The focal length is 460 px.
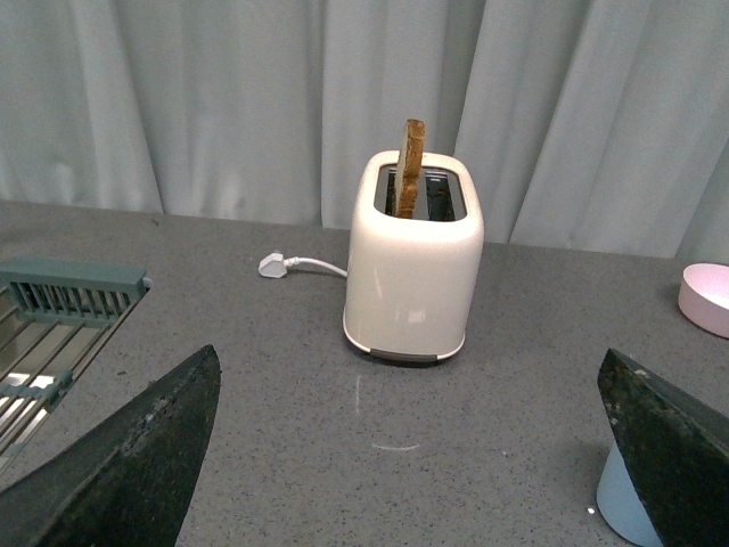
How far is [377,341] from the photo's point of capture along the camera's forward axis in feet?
1.54

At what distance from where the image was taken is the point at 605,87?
577 millimetres

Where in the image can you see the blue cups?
(625, 506)

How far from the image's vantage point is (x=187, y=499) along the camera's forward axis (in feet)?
0.28

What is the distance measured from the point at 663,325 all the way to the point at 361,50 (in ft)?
1.73

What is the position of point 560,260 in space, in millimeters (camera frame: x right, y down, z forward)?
(304, -30, 699)

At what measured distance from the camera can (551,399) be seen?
46.1 cm

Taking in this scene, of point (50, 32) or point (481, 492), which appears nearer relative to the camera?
point (481, 492)

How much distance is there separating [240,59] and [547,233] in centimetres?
51.7

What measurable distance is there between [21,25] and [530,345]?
79.5 cm

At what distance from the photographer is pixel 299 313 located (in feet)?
1.82

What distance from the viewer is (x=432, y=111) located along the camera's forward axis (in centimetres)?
63.4

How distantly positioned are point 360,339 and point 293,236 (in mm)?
292

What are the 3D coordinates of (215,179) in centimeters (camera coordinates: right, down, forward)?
(-23.9, -16.3, 73.4)

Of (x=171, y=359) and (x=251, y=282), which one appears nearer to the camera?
(x=171, y=359)

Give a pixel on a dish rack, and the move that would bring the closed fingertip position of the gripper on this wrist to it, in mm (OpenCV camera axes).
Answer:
(57, 309), offset (-432, 22, 518)

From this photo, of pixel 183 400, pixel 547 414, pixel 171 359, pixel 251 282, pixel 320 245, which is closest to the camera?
pixel 183 400

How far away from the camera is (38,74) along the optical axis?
658 millimetres

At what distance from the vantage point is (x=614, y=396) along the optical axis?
9.4cm
